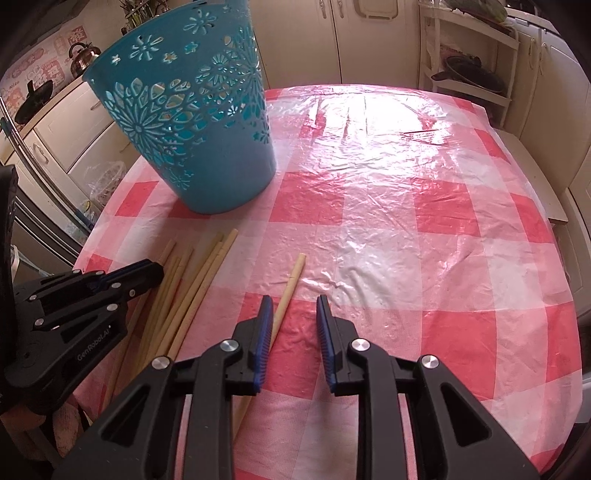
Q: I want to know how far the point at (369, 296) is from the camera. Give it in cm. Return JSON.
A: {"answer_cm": 12.7}
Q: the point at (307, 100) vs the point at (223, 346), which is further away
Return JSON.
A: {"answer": "point at (307, 100)"}
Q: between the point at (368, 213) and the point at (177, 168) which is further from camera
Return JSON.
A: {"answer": "point at (368, 213)"}
